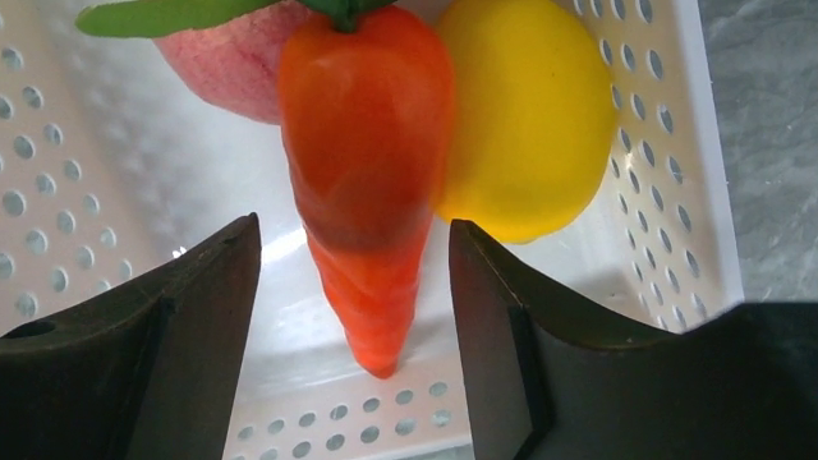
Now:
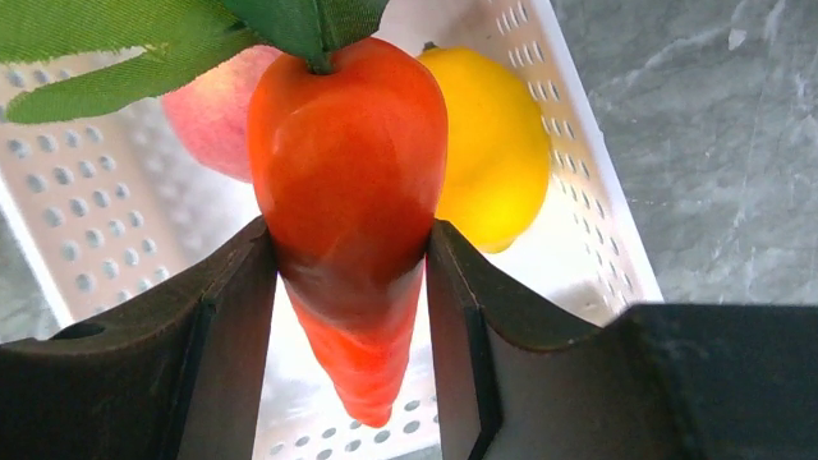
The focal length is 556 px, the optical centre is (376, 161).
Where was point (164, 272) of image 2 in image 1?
[113, 238]
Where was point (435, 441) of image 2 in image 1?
[443, 449]
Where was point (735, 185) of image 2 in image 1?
[813, 166]
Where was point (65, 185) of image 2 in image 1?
out of view
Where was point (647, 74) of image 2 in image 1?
[737, 24]
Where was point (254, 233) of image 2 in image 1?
on the gripper
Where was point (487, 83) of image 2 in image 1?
[562, 30]
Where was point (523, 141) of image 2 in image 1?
[599, 111]
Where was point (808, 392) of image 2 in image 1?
on the gripper
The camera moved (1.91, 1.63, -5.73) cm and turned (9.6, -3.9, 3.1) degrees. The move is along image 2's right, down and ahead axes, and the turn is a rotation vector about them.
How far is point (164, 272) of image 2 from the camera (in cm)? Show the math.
Match in image 1: (113, 238)
Lens distortion: small
With the camera's turn undone = (113, 238) rotated by (-9.6, 3.9, -3.1) degrees = (156, 346)
Disparity in y = 346 − 272 = 74 px
Pixels from centre = 346 − 161 = 185 px
Depth = (focal length × move down − pixels from centre × move ahead) / disparity = (556 × 1.63 − 185 × (-5.73)) / 74 = (906.28 − (-1060.05)) / 74 = 1966.33 / 74 = 26.6 cm
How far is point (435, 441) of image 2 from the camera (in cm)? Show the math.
Match in image 1: (443, 449)
Lens distortion: small
With the camera's turn undone = (443, 449) rotated by (-9.6, 3.9, -3.1) degrees = (512, 579)
Disparity in y = 579 − 441 = 138 px
Pixels from centre = 579 − 161 = 418 px
Depth = (focal length × move down − pixels from centre × move ahead) / disparity = (556 × 1.63 − 418 × (-5.73)) / 138 = (906.28 − (-2395.14)) / 138 = 3301.42 / 138 = 23.9 cm
